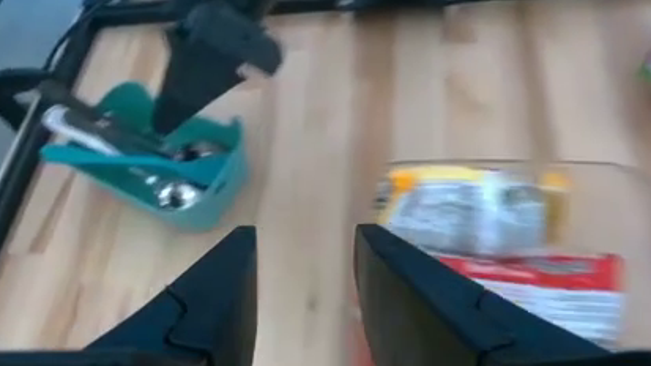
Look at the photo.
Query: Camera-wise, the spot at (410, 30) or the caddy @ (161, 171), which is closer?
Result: Closer: the caddy @ (161, 171)
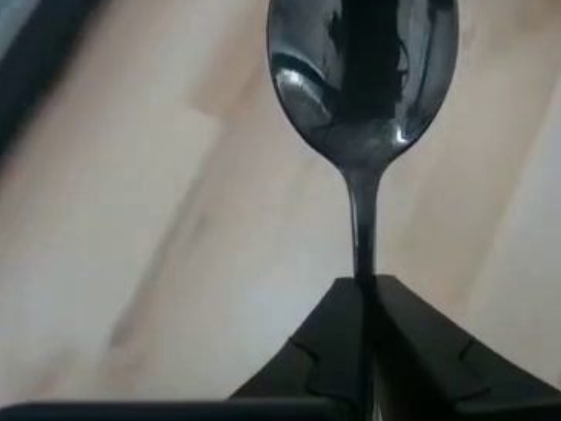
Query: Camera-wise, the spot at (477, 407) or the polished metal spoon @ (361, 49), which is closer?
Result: Closer: the spot at (477, 407)
